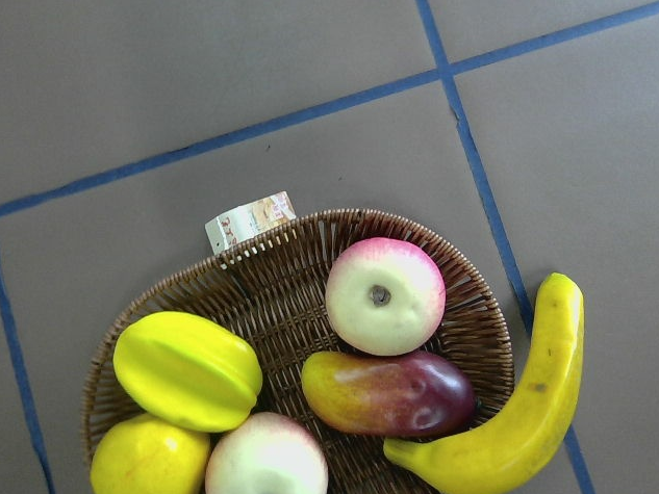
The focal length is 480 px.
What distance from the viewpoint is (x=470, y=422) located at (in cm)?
33.1

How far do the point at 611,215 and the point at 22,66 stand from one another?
1.672 ft

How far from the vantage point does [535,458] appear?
0.958 ft

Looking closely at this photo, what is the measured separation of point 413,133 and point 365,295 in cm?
16.2

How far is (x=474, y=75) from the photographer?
0.402 meters

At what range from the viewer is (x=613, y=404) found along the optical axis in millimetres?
377

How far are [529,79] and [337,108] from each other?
0.530ft

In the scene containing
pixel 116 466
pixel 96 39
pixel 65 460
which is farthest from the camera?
pixel 96 39

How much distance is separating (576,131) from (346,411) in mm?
291

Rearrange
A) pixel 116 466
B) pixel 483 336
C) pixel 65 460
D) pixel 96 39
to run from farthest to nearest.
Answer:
pixel 96 39, pixel 65 460, pixel 483 336, pixel 116 466

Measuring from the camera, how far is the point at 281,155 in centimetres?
40.0

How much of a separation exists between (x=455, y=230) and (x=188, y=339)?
8.72 inches

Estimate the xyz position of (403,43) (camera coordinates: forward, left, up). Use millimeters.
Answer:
(405, -62, 172)

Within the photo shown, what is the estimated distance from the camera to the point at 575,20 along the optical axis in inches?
15.90

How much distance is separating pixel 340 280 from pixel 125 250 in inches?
7.64

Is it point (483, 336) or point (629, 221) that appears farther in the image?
point (629, 221)

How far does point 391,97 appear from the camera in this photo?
0.402 m

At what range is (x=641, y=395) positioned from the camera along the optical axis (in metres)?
0.377

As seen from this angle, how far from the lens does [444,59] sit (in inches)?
15.89

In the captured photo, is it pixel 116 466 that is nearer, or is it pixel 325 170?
pixel 116 466

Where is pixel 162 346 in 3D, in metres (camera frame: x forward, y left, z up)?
(0.315, 0.109, -0.065)

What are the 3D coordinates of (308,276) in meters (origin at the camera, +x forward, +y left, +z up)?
(0.381, 0.016, -0.023)

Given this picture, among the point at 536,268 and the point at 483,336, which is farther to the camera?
the point at 536,268
